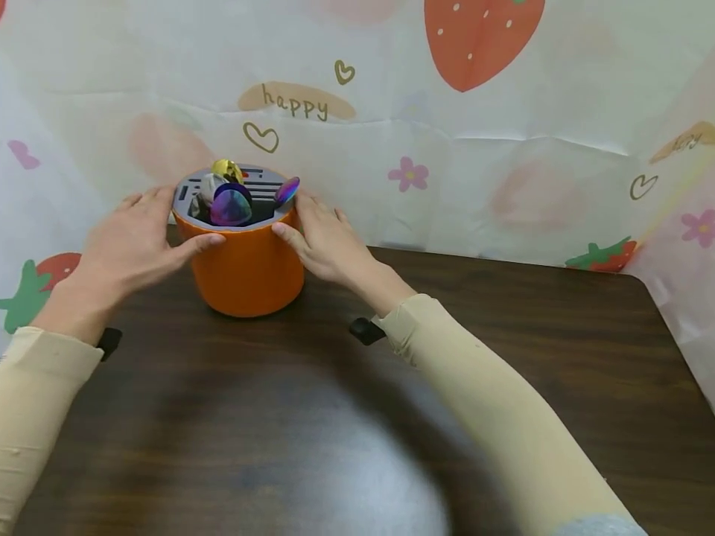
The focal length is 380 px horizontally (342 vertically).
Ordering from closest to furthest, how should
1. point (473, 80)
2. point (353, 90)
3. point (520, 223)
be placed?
1. point (473, 80)
2. point (353, 90)
3. point (520, 223)

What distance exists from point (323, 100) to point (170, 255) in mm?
294

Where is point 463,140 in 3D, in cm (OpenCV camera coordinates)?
(15.9, -21.1, 55.7)

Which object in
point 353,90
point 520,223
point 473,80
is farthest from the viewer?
point 520,223

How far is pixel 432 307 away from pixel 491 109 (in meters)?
0.325

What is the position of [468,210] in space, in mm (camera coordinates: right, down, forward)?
(193, -112, 648)

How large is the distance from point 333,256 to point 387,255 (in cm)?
33.6

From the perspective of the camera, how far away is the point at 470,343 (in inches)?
14.44

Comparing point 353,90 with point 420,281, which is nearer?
point 353,90

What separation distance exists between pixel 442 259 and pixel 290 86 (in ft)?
1.383

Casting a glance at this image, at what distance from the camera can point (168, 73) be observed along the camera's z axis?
0.554 metres

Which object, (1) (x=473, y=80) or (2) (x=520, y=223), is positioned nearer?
(1) (x=473, y=80)

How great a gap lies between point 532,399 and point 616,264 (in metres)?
0.538

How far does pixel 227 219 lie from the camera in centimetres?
47.4

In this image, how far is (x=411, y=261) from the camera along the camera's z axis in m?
0.746

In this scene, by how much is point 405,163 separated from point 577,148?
259 mm

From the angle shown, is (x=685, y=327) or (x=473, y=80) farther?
(x=685, y=327)

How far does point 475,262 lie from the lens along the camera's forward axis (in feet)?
2.430

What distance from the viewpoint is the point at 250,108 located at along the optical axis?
1.821 ft

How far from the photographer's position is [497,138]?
1.761ft

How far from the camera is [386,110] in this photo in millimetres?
544

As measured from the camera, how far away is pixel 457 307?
651 millimetres

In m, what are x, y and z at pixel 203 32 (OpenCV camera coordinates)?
(-0.193, -0.332, 0.511)
